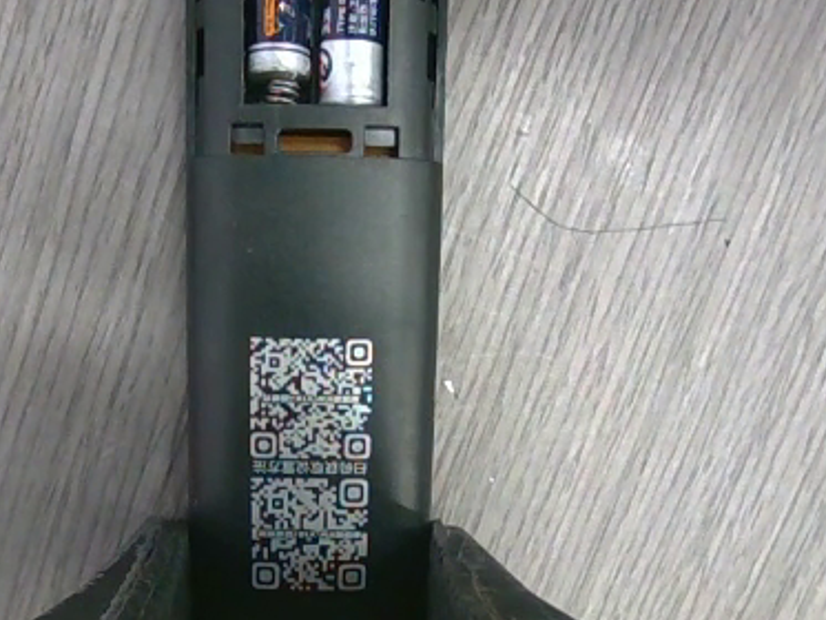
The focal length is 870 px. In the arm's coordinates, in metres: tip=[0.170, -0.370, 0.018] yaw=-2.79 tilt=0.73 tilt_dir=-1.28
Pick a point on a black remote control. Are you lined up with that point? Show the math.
Black remote control: at (311, 297)
Going straight down, the gripper lands at: (310, 540)
Gap right in the image ≈ -0.001 m
Gap up in the image ≈ 0.042 m
Image right, in the arm's axes = (cos(yaw), sin(yaw)) = (cos(-2.79), sin(-2.79)) = (-0.939, -0.344)
Image up, in the arm's axes = (-sin(yaw), cos(yaw)) = (0.344, -0.939)
Move = gap right * image right + gap up * image up = -0.001 * (-0.939, -0.344) + 0.042 * (0.344, -0.939) = (0.015, -0.039) m
Goal = tip + move = (0.170, -0.370) + (0.015, -0.039) = (0.185, -0.409) m
Distance to move = sqrt(0.015^2 + (-0.039)^2) = 0.042 m
Lined up (within 0.02 m)? 0.042 >= 0.02, so no
